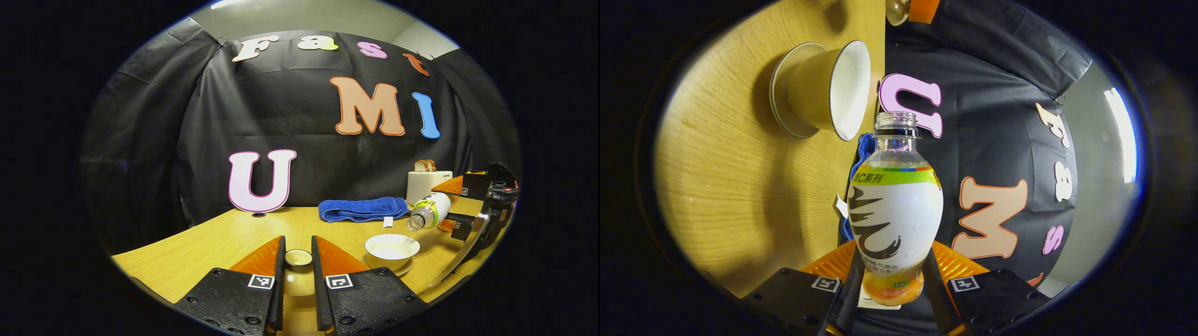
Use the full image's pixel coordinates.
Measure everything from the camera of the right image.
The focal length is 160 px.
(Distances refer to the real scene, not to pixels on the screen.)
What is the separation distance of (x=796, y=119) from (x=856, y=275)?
0.136 metres

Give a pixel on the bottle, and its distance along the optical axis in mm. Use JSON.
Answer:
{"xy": [895, 214], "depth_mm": 79}

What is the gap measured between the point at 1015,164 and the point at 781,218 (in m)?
0.787

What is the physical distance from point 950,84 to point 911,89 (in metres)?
0.232

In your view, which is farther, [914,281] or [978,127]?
[978,127]

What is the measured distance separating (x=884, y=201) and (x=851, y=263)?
59 millimetres

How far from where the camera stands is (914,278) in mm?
97

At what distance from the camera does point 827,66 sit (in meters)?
0.066

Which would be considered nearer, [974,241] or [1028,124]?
[974,241]

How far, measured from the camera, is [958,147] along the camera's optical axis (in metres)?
0.614

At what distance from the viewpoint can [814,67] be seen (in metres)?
0.068

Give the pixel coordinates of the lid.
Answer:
[897, 6]

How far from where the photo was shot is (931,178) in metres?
0.093

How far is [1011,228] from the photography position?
1.658 feet

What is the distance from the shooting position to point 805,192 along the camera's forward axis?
17.2cm

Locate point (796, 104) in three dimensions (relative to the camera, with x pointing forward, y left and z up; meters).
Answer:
(0.085, 0.069, 0.049)

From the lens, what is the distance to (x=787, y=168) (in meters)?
0.131

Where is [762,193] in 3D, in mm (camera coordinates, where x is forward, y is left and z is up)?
(92, 109, -23)

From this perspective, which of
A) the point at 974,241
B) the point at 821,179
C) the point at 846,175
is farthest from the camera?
the point at 974,241

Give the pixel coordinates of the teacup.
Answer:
(830, 88)
